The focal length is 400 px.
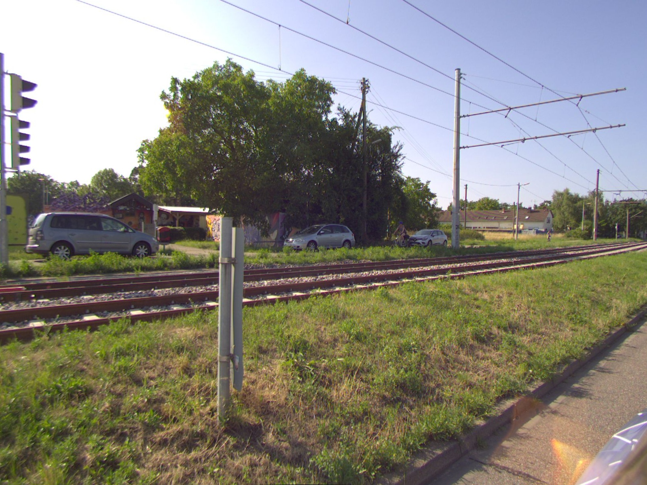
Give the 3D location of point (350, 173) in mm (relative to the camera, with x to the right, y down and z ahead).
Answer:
(1842, -4507, 27427)

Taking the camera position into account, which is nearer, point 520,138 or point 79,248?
point 79,248

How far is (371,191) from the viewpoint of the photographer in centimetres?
2926

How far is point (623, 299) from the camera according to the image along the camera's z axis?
8.76 metres

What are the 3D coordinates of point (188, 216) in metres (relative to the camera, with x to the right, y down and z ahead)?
(-15.89, -2.93, 46.31)

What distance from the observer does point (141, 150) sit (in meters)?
28.8

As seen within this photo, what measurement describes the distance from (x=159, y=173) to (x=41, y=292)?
22.0m

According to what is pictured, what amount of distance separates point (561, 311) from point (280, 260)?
8495 millimetres

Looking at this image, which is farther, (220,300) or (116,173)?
(116,173)

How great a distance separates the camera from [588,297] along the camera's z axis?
834 centimetres

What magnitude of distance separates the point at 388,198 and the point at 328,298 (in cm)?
2582

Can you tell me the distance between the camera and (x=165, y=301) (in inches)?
257

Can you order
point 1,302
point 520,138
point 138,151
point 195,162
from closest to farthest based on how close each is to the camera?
point 1,302 < point 520,138 < point 195,162 < point 138,151

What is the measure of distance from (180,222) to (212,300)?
136ft

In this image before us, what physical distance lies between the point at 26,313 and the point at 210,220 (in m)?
33.6

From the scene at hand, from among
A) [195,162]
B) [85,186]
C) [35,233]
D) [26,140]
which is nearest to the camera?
[26,140]

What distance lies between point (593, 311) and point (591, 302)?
733 millimetres

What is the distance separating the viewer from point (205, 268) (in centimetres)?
1140

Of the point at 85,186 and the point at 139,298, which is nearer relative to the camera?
the point at 139,298

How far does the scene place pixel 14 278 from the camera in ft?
28.0

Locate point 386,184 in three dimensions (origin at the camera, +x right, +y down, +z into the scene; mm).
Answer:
(4755, -4260, 30620)

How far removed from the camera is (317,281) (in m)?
8.89

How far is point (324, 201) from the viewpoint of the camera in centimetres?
2650
